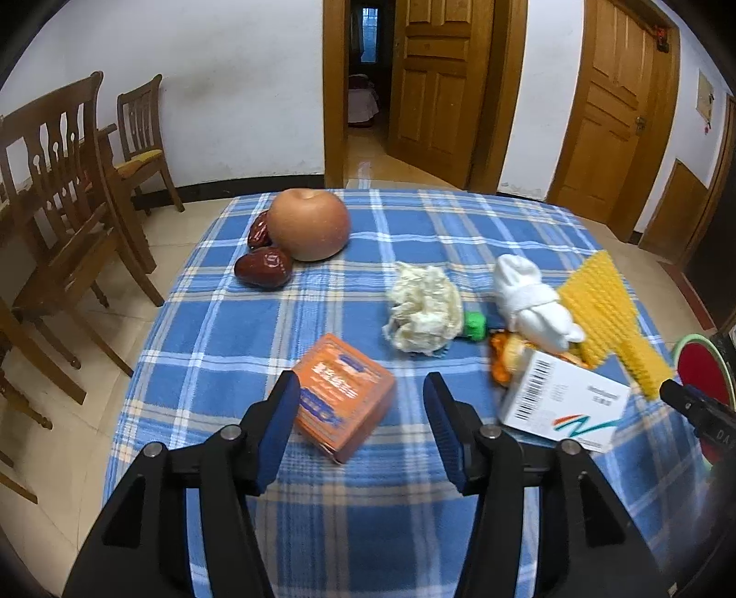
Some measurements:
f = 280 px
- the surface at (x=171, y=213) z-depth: 58 inches
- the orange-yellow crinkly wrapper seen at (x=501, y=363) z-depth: 7 inches
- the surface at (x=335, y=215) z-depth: 9 inches
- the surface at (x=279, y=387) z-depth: 4 inches
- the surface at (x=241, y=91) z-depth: 42 inches
